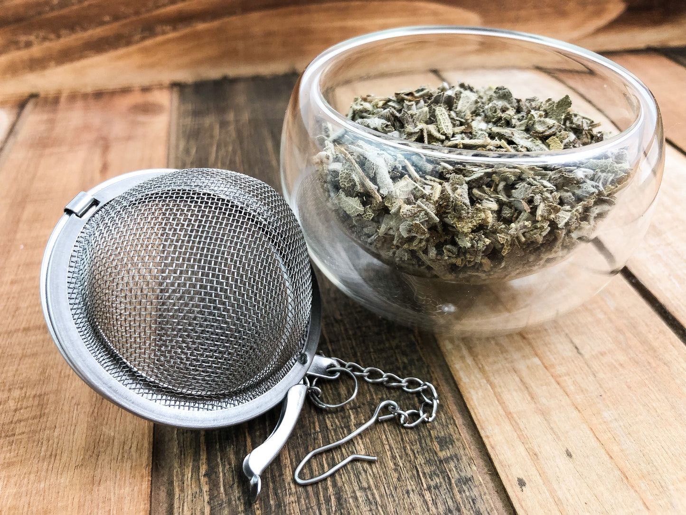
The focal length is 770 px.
<question>Tell me how wide the infuser rim at 98,372 is. A rough figure will do.</question>
<answer>2 inches</answer>
<question>Estimate the distance between the camera and the infuser lever handle. A rough figure will do.</question>
<answer>6 inches</answer>
<question>Find the distance between the metal chain and the camera. A rough figure will do.</question>
<answer>7 inches</answer>
<question>How far away from the viewer does the infuser rim at 98,372 sit? A rough figure will do.</question>
<answer>6 inches</answer>
